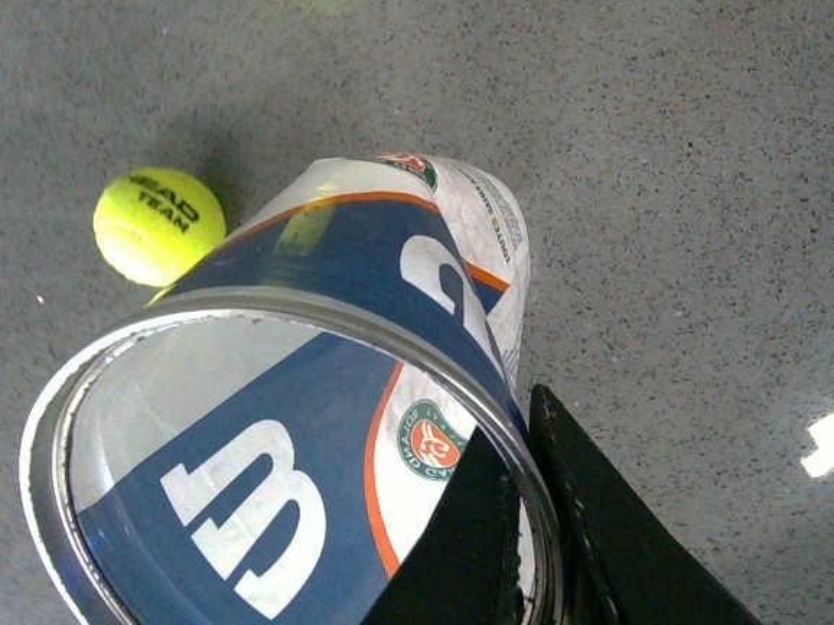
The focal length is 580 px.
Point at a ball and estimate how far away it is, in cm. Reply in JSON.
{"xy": [159, 220], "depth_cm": 30.2}
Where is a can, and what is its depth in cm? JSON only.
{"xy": [241, 458], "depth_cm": 11.8}
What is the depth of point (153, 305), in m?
0.073
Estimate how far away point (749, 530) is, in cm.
32.0
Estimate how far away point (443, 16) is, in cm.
32.8
